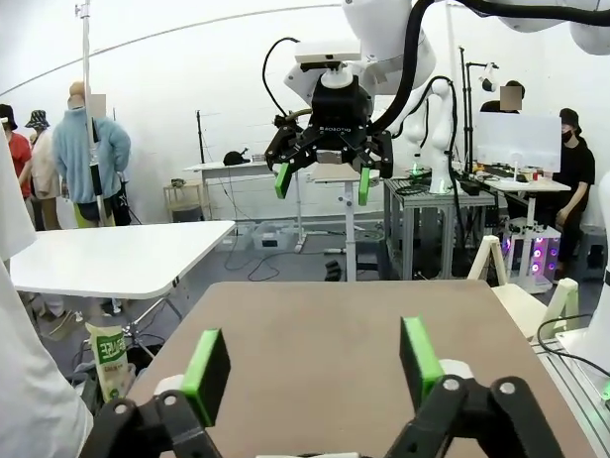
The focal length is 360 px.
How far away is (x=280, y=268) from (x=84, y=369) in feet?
6.58

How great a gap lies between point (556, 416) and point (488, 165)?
2.47 metres

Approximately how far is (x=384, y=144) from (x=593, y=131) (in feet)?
10.70

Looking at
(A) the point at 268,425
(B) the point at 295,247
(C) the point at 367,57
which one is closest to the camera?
(A) the point at 268,425

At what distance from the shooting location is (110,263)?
0.96 metres

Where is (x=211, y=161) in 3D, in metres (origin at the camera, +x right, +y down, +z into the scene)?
(-1.071, -0.778, 3.979)

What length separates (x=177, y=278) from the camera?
0.84 metres

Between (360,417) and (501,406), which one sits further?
(360,417)

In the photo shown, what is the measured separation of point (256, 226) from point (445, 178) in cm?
225.0

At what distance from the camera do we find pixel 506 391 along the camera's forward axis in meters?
0.09

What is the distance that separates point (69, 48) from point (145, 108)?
176.4cm

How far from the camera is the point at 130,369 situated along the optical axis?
158.0cm

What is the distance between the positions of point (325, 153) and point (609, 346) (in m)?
0.66

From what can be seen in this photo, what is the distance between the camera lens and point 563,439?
0.29 metres

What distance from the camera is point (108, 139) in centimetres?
217.2

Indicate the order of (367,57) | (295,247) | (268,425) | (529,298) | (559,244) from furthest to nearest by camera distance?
(295,247), (559,244), (529,298), (367,57), (268,425)

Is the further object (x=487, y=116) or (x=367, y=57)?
(x=487, y=116)

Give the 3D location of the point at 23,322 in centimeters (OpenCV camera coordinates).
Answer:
(-41.2, 13.4, 39.6)

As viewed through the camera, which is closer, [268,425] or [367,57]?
[268,425]

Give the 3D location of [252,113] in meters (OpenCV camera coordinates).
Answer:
(-0.578, -1.257, 3.757)

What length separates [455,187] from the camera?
2177mm

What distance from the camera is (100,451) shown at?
7.7cm

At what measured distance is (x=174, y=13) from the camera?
349.9cm
